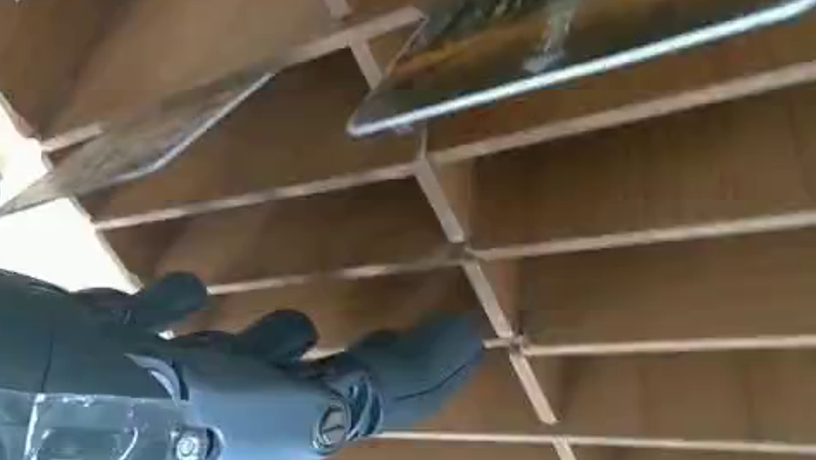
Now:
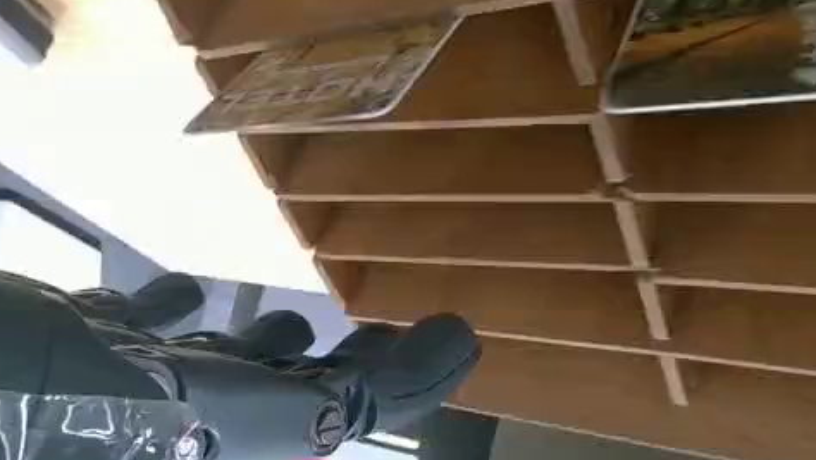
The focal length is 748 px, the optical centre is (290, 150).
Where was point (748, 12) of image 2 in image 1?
[504, 21]
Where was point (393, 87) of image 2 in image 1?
[178, 141]
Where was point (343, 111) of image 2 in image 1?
[127, 168]
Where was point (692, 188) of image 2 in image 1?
[534, 239]
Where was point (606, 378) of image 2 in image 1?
out of view
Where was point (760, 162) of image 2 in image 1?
[599, 204]
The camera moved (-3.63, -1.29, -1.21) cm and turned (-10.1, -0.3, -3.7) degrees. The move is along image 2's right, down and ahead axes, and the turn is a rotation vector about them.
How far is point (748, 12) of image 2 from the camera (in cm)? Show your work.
Match in image 1: (504, 21)
Lens distortion: small
With the camera's turn undone = (504, 21) rotated by (10.1, 0.3, 3.7) degrees = (531, -106)
Disparity in x = 531 − 748 = -217 px
Pixels from centre = 531 − 290 = 241 px
Depth = (focal length × move right − pixels from centre × move ahead) / disparity = (748 × (-3.63) − 241 × (-1.21)) / (-217) = (-2715.24 − (-291.61)) / (-217) = -2423.63 / (-217) = 11.2 cm
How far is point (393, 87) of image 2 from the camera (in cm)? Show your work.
Match in image 1: (178, 141)
Lens distortion: small
With the camera's turn undone = (178, 141) rotated by (10.1, 0.3, 3.7) degrees = (185, 0)
Disparity in x = 185 − 393 = -208 px
Pixels from centre = 185 − 290 = -105 px
Depth = (focal length × move right − pixels from centre × move ahead) / disparity = (748 × (-3.63) − (-105) × (-1.21)) / (-208) = (-2715.24 − 127.05) / (-208) = -2842.29 / (-208) = 13.7 cm
